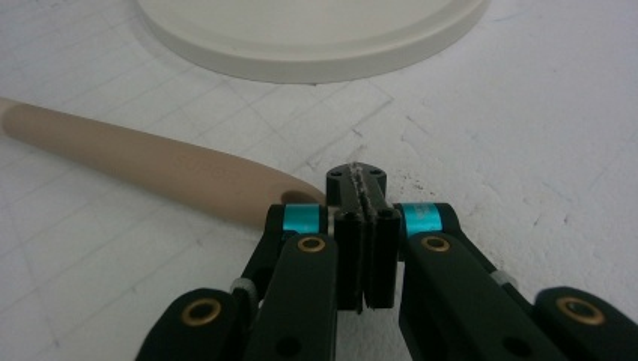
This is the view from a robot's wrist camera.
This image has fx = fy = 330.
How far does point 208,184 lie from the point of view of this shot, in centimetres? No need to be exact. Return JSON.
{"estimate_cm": 11}
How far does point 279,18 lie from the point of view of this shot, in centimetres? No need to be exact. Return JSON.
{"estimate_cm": 15}
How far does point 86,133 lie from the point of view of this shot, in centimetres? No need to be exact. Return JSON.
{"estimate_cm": 12}
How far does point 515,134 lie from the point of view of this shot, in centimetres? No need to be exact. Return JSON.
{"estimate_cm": 13}
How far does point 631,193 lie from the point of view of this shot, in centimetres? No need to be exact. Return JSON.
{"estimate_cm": 11}
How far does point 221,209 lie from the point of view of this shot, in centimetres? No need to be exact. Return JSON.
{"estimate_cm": 11}
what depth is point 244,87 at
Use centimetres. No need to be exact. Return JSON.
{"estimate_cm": 15}
